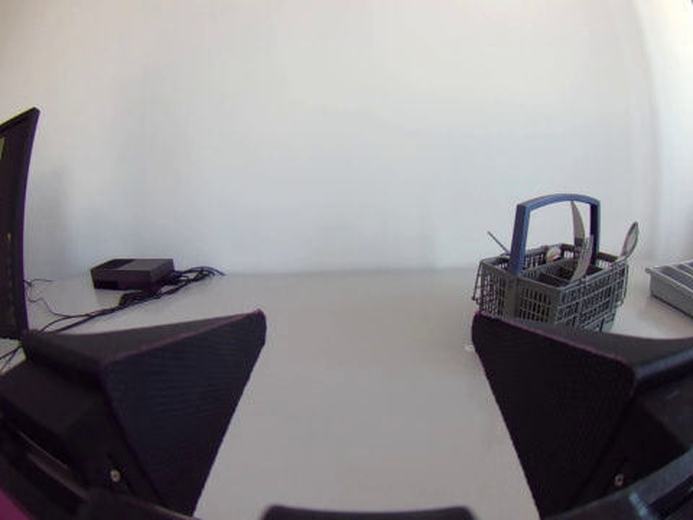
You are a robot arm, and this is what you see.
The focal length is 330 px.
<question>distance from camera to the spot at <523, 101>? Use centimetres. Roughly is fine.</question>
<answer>68</answer>
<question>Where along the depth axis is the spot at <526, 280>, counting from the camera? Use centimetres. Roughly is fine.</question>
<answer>36</answer>
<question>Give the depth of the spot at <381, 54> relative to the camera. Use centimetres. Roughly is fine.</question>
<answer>68</answer>
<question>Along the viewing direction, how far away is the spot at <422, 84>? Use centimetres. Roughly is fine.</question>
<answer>69</answer>
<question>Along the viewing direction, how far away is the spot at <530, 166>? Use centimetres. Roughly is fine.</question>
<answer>73</answer>
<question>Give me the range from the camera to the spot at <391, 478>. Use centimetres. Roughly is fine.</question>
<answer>24</answer>
